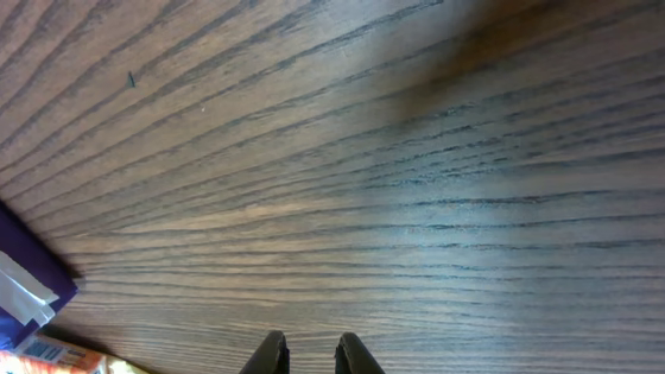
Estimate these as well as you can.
- Depth estimate for the purple packet, please. Measure in centimetres.
= 19.9
- Along the gripper's forward direction, how far do the fingertips have left to the barcode at x=40, y=350 in centimetres?
= 13.8
- Left or right of the gripper: the barcode at x=40, y=350?
= left
- How much do the fingers need to go left or right to get in line with the purple packet in centimetres? Positive means right.
= -16.1
